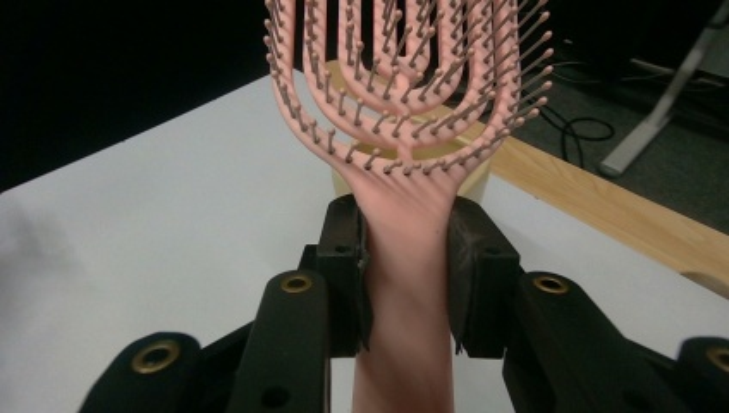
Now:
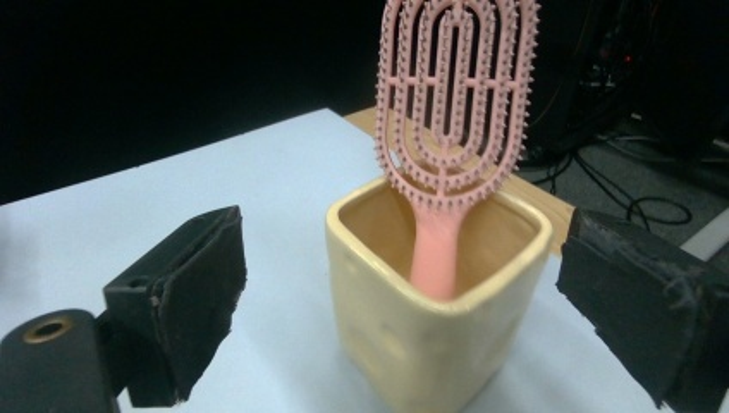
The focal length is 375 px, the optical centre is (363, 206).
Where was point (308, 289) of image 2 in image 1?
[311, 227]
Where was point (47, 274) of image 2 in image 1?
[80, 245]
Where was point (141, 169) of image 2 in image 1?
[128, 143]
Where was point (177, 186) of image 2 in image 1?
[170, 156]
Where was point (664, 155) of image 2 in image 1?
[592, 77]
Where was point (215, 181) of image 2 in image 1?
[204, 147]
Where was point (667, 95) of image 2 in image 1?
[593, 19]
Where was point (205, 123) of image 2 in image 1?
[170, 90]
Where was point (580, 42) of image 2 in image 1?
out of view
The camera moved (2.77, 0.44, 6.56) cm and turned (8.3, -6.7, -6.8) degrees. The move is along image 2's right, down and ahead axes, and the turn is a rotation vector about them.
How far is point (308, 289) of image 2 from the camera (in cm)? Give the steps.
Same point in image 1: (311, 227)
Lens distortion: small
Corrected for the turn = (311, 227) rotated by (-8.3, 6.7, 6.8) degrees = (349, 278)
Parallax in x = 349 − 308 = 41 px
Pixels from centre = 349 − 363 = -14 px
Depth = (focal length × move right − pixels from centre × move ahead) ÷ parallax = (375 × 2.77 − (-14) × 6.56) ÷ 41 = (1038.75 − (-91.84)) ÷ 41 = 1130.59 ÷ 41 = 27.6 cm
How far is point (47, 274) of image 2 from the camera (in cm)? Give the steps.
Same point in image 1: (80, 245)
Lens distortion: small
Corrected for the turn = (80, 245) rotated by (-8.3, 6.7, 6.8) degrees = (134, 266)
Parallax in x = 134 − 47 = 87 px
Pixels from centre = 134 − 363 = -229 px
Depth = (focal length × move right − pixels from centre × move ahead) ÷ parallax = (375 × 2.77 − (-229) × 6.56) ÷ 87 = (1038.75 − (-1502.24)) ÷ 87 = 2540.99 ÷ 87 = 29.2 cm
